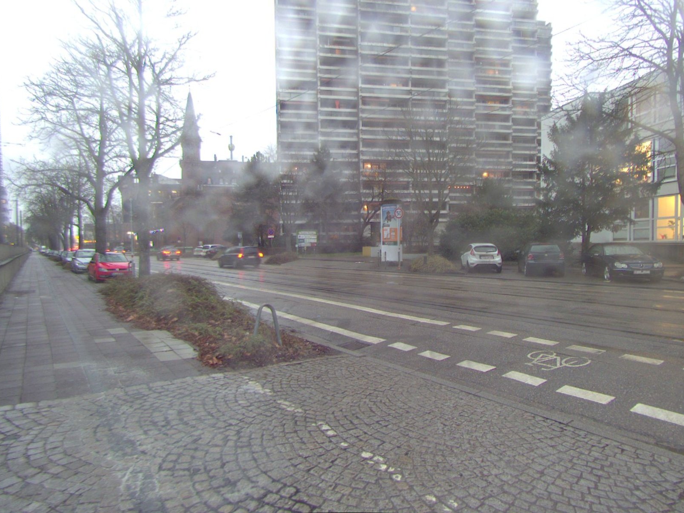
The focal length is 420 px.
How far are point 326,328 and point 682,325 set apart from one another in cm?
612

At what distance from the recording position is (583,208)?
21.1m

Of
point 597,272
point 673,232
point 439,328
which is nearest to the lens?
point 439,328

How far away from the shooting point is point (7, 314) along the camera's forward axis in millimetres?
9236

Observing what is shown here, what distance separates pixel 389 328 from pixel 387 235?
66.2 ft

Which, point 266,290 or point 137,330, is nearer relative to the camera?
point 137,330

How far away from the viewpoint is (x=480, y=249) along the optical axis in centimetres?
2101

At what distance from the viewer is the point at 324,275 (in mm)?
18788

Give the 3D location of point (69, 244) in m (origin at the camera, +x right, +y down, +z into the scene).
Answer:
(-26.13, -1.14, 40.95)

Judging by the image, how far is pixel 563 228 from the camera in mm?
23446

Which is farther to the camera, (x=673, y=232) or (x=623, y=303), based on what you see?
(x=673, y=232)

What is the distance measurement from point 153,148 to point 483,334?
1135 cm

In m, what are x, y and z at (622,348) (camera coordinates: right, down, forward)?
(4.01, 1.26, 5.93)

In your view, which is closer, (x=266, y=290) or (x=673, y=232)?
(x=266, y=290)

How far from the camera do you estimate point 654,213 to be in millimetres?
27348

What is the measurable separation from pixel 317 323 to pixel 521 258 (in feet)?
43.2

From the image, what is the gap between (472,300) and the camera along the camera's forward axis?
34.5 ft

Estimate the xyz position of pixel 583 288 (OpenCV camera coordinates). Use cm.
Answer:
(738, 93, 1271)

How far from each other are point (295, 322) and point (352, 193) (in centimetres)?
4184

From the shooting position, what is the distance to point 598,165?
21217mm

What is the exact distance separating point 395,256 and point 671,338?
849 inches

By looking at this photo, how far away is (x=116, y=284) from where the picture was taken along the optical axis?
13.3 m

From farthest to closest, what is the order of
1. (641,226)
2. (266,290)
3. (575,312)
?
(641,226) → (266,290) → (575,312)
